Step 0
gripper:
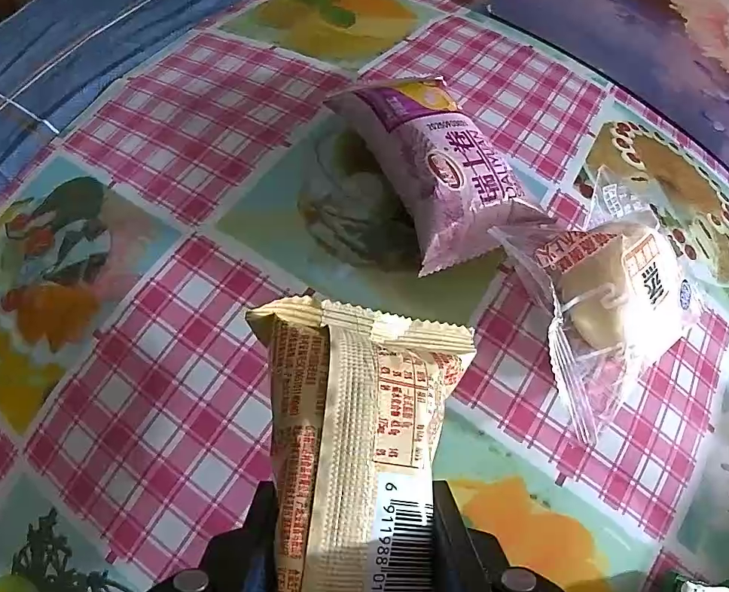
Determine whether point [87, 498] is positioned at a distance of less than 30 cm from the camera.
Yes.
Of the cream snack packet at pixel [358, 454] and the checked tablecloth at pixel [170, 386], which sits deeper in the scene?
The checked tablecloth.
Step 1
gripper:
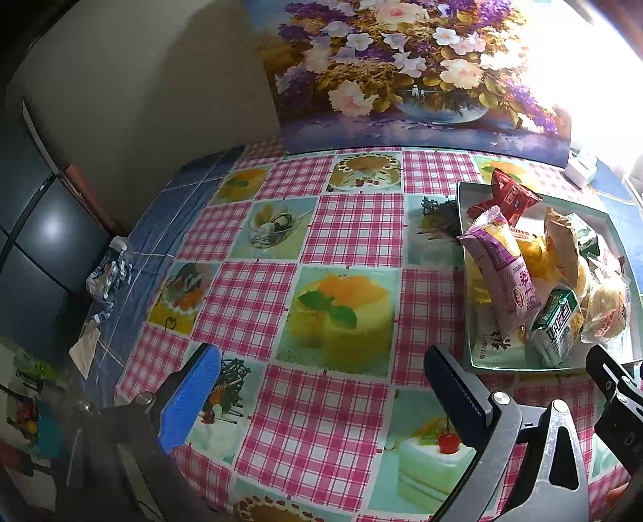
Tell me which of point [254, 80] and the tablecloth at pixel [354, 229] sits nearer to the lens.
The tablecloth at pixel [354, 229].
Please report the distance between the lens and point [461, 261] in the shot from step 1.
24.3 cm.
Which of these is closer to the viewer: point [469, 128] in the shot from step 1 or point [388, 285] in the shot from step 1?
Point [388, 285] in the shot from step 1.
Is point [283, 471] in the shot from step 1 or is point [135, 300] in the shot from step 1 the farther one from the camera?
Point [135, 300] in the shot from step 1.
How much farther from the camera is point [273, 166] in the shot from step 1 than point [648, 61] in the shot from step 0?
21.1 cm.
